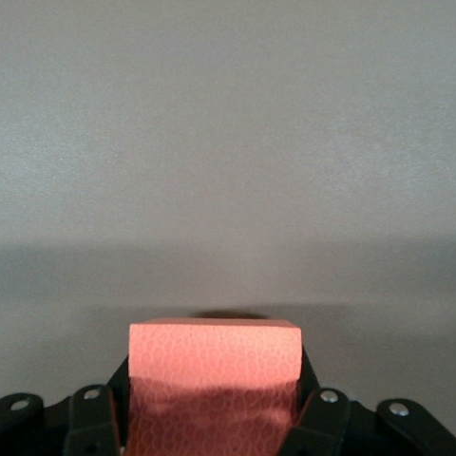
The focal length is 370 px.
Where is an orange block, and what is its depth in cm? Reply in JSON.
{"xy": [214, 382], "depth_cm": 12.6}
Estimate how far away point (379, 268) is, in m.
0.200
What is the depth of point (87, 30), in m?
0.193
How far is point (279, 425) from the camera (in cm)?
12.4
